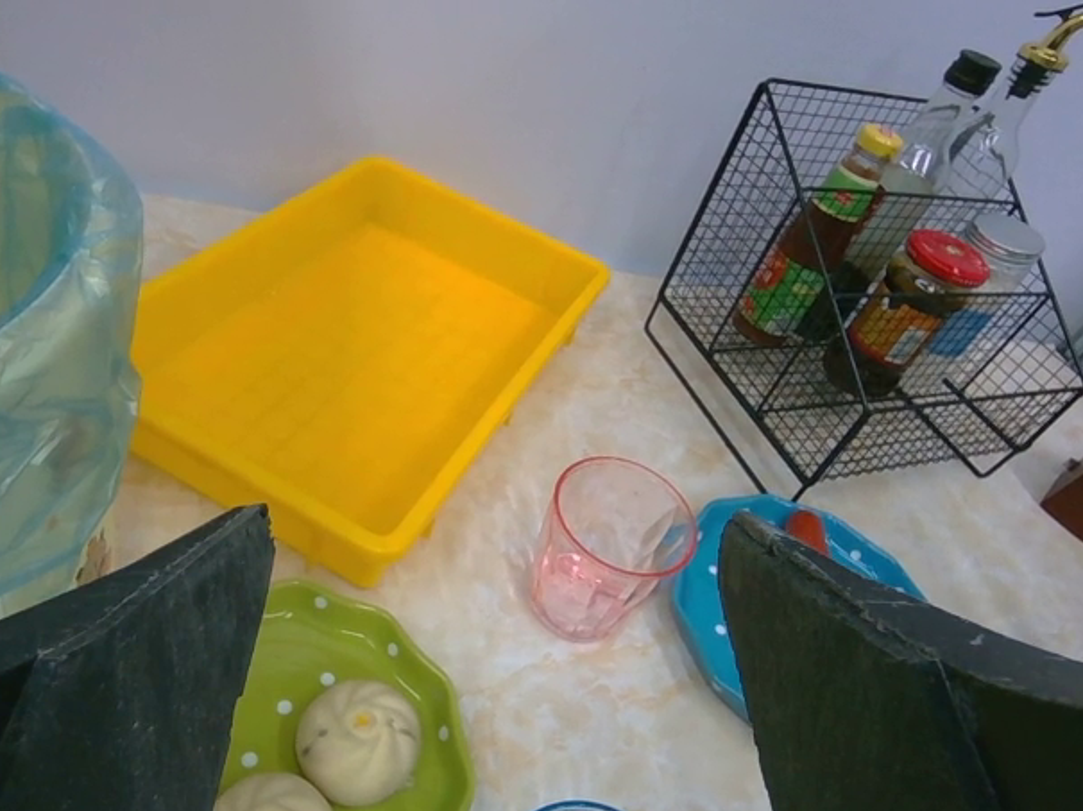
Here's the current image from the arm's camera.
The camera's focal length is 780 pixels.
Tell me the width of the bottle seen at x=808, y=249 in the real world. Tell me briefly.
The width of the bottle seen at x=808, y=249 is 4.7 cm.

Compute the real length of the bottle seen at x=808, y=249. Answer in a sentence.
Tip to tip, the bottle seen at x=808, y=249 measures about 19.1 cm.

Which has more distance from the camera: the green plate or the bottle seen at x=808, y=249? Answer in a sentence.
Between the bottle seen at x=808, y=249 and the green plate, the greater distance from the camera belongs to the bottle.

In this picture, how far from the camera is the red-lidded jar? Tell me briefly.
The red-lidded jar sits 57.8 cm from the camera.

